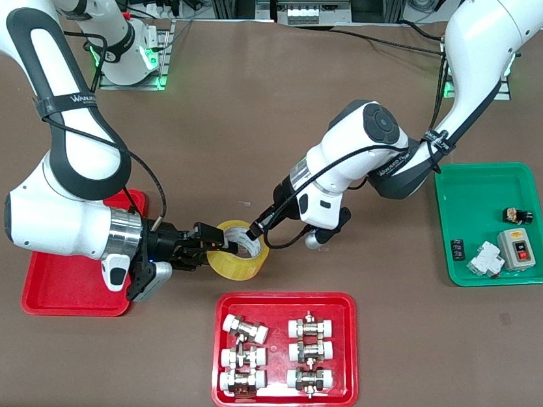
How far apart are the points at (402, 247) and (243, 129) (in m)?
0.557
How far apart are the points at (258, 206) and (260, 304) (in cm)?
26.5
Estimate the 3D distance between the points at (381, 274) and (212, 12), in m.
1.789
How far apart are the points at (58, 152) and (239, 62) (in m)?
0.869
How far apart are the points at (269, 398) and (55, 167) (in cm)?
68.4
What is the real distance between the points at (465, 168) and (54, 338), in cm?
113.8
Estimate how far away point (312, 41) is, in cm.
131.3
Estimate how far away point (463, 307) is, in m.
1.056
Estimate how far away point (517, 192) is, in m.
1.149
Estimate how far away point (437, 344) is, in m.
1.029
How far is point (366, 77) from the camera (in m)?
1.269
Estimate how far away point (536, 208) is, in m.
1.112
